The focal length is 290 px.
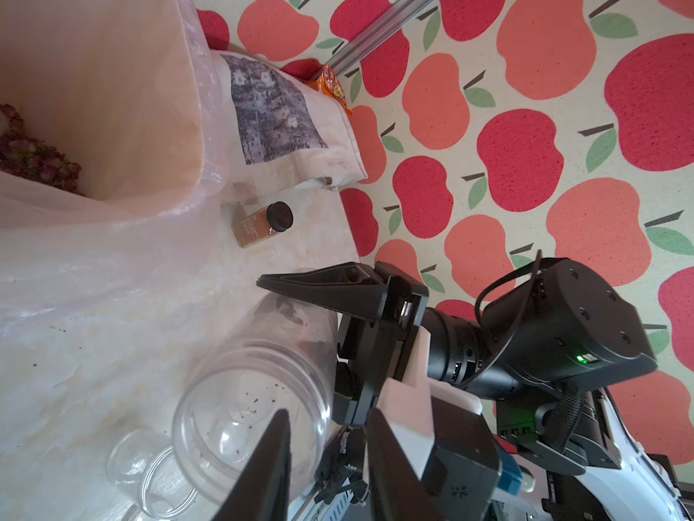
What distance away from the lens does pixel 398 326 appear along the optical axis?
17.5cm

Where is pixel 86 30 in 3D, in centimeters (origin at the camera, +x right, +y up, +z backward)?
(-20.1, 16.6, -20.8)

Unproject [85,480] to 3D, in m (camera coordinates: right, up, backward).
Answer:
(-0.270, -0.212, -0.287)

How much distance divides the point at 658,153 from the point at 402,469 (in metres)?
0.68

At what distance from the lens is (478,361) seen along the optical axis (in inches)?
7.99

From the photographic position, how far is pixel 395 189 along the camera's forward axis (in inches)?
29.56

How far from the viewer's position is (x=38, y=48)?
21.7cm

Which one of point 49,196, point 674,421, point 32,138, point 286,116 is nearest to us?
point 49,196

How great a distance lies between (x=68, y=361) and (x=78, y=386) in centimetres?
2.8

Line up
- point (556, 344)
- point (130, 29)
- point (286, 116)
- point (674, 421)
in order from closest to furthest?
point (556, 344), point (130, 29), point (286, 116), point (674, 421)

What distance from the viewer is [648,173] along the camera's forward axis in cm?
50.9

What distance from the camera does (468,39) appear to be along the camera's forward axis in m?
0.60

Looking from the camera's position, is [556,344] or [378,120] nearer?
[556,344]

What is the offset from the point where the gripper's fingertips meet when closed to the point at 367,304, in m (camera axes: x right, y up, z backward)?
(0.017, 0.024, -0.082)

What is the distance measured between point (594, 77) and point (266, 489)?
71.5 cm

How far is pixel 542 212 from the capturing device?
23.53 inches

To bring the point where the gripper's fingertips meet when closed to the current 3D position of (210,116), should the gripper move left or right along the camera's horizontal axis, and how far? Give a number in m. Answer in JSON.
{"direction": "left", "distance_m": 0.086}

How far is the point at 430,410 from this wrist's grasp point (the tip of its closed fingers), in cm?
5.1

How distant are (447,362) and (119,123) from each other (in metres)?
0.30

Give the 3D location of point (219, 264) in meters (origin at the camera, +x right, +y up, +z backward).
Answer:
(-0.204, -0.005, -0.452)

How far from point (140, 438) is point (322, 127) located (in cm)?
52.7

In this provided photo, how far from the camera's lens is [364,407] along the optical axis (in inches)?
6.69

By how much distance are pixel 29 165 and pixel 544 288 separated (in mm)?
446

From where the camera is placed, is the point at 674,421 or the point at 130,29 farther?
the point at 674,421

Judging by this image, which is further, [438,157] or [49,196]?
[438,157]

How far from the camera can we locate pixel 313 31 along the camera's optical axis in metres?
0.62

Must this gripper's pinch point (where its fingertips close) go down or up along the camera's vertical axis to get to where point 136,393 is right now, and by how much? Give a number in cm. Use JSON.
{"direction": "down", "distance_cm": 9.9}
